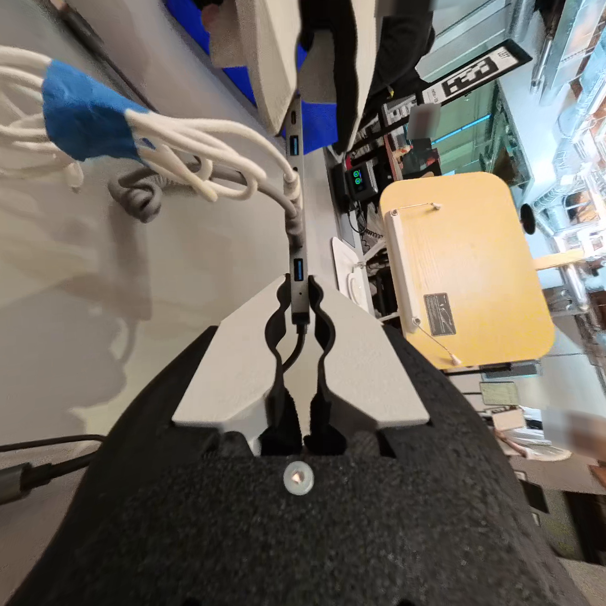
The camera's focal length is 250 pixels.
(1) From the camera's point of view, which is nearer: the spot at (494, 351) or the spot at (37, 94)?
Solution: the spot at (37, 94)
(2) Pick the nearer of the spot at (135, 328) and the spot at (509, 170).
Solution: the spot at (135, 328)
(3) Please determine how far apart the spot at (494, 351) and the spot at (37, 94) are.
Solution: 0.558 metres
(4) What's the distance to the spot at (432, 343) from the camera position?
Solution: 0.410 metres
(5) camera distance: the spot at (177, 597) less than the spot at (28, 331)?
Solution: yes
